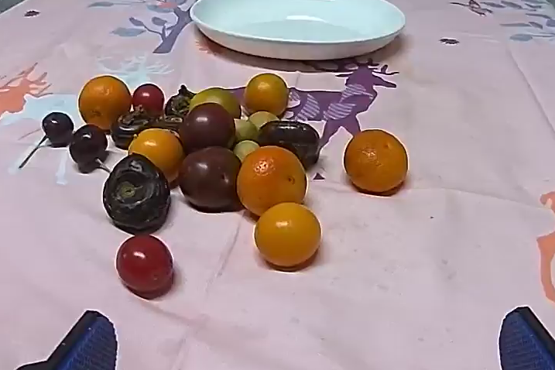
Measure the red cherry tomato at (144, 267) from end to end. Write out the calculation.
Real span ≈ 3.2 cm
Opposite edges: (144, 234), (144, 296)
Span in pixels = 296 − 234 = 62 px
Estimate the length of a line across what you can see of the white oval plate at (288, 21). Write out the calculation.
Real span ≈ 25.3 cm
Opposite edges: (193, 21), (405, 21)
Span in pixels = 405 − 193 = 212 px
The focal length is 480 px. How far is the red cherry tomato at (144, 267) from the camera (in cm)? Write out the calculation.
Depth = focal length × real span ÷ span in pixels = 480 × 3.2 ÷ 62 = 24.8 cm
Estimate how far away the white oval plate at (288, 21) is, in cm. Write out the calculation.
Depth = focal length × real span ÷ span in pixels = 480 × 25.3 ÷ 212 = 57.3 cm
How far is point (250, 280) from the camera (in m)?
0.252
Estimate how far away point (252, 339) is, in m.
0.219
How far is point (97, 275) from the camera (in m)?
0.245
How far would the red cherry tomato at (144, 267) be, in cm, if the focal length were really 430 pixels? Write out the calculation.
Depth = focal length × real span ÷ span in pixels = 430 × 3.2 ÷ 62 = 22.2 cm
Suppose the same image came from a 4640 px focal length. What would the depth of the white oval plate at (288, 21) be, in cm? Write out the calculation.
Depth = focal length × real span ÷ span in pixels = 4640 × 25.3 ÷ 212 = 553.7 cm
